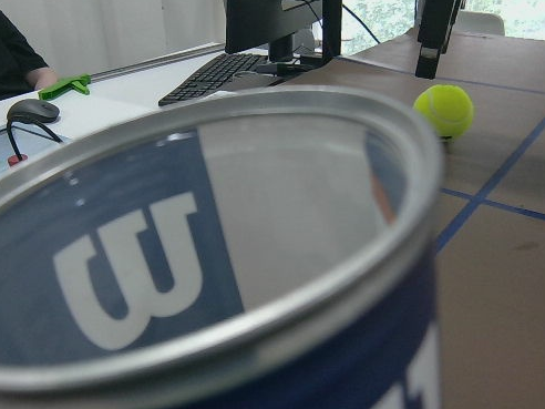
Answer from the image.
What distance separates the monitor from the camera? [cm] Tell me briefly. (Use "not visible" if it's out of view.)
The monitor sits about 106.2 centimeters away.

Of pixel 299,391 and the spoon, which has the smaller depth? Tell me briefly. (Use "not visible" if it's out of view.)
not visible

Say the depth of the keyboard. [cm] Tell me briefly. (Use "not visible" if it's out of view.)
Approximately 124.8 centimeters.

